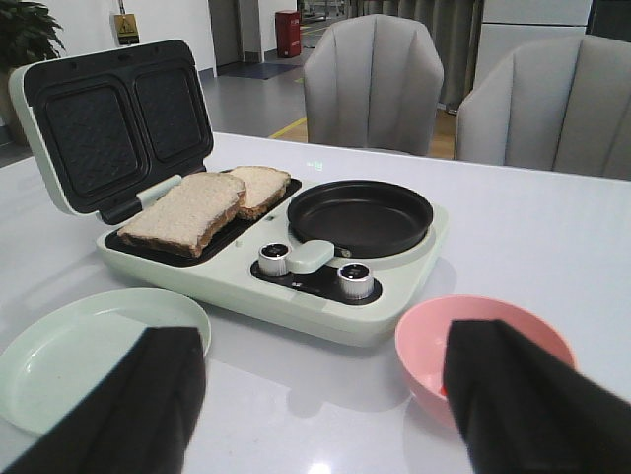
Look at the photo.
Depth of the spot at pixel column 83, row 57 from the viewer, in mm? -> approximately 530 millimeters
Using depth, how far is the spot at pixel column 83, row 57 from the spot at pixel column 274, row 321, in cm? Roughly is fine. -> approximately 35 centimeters
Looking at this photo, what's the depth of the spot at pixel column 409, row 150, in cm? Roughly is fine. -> approximately 178 centimeters
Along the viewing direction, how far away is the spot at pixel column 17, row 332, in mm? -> approximately 499 millimeters
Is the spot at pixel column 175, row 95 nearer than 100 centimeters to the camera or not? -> yep
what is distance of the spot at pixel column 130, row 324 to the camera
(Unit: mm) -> approximately 493 millimeters
